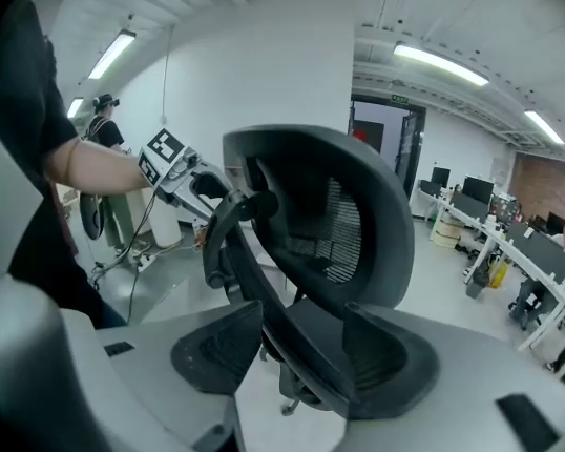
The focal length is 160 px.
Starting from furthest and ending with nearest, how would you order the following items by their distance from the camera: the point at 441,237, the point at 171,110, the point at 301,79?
the point at 441,237 > the point at 171,110 > the point at 301,79

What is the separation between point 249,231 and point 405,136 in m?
4.644

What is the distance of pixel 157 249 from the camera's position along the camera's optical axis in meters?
1.501

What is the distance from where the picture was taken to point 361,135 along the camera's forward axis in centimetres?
356.0

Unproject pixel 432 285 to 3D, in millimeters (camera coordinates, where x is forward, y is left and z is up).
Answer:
(1327, -1744, -710)

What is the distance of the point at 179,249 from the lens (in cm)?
155.5

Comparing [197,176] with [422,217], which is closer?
[197,176]

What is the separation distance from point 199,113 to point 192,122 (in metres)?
0.127

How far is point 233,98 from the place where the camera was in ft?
3.875

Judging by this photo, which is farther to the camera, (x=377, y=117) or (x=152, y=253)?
(x=377, y=117)

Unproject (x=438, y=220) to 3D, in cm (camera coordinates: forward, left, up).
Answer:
(218.1, -293.1, 11.7)

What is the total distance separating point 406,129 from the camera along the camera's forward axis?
3.017m

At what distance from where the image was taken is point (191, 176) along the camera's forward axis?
27.9cm

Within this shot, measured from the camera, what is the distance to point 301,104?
104.3 centimetres

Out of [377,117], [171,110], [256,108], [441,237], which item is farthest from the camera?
[377,117]

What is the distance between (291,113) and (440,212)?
310.1cm

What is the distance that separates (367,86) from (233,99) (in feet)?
9.871

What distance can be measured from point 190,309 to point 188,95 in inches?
80.84

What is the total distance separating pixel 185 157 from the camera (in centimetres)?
25.9

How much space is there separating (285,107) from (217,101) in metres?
0.688

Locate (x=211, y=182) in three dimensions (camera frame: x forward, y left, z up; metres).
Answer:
(0.319, 0.151, 0.092)

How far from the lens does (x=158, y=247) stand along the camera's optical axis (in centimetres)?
153.1

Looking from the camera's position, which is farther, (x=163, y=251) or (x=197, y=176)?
(x=163, y=251)
